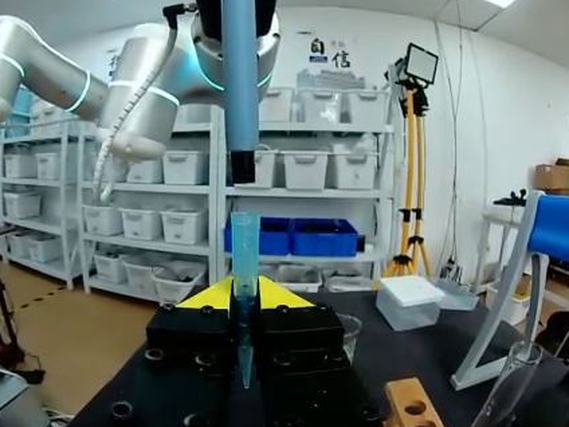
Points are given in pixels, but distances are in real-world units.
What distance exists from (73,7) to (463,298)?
3.318m

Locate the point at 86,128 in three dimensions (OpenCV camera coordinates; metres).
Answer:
(-1.573, -0.647, 1.784)

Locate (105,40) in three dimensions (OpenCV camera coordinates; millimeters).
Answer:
(-1884, -1811, 2154)

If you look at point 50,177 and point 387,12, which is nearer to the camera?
point 50,177

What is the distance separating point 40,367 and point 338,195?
2.028 metres

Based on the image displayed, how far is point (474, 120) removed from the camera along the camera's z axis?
2.226 m

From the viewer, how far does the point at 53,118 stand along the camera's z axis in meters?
1.744

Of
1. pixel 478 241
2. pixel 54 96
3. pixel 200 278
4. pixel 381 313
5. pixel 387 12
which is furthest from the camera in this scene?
pixel 478 241

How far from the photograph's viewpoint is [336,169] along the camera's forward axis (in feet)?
5.658

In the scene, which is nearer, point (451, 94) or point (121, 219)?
point (121, 219)

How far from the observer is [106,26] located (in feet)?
6.761

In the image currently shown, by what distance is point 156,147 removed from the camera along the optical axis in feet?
1.004

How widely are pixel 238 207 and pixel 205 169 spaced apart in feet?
1.699

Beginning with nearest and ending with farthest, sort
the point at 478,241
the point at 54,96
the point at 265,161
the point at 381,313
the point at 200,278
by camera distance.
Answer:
the point at 54,96 → the point at 381,313 → the point at 265,161 → the point at 200,278 → the point at 478,241

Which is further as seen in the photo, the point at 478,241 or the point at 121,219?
the point at 478,241

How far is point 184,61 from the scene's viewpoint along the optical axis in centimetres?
29.5

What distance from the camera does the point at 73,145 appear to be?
2.011 m

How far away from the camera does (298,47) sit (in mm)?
2164

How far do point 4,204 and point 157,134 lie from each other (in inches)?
126.62

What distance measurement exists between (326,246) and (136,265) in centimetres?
137.9

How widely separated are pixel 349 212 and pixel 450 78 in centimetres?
165.0

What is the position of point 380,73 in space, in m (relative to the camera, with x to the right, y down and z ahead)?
(0.885, -1.194, 2.180)

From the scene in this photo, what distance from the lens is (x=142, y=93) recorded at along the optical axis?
24.6 centimetres
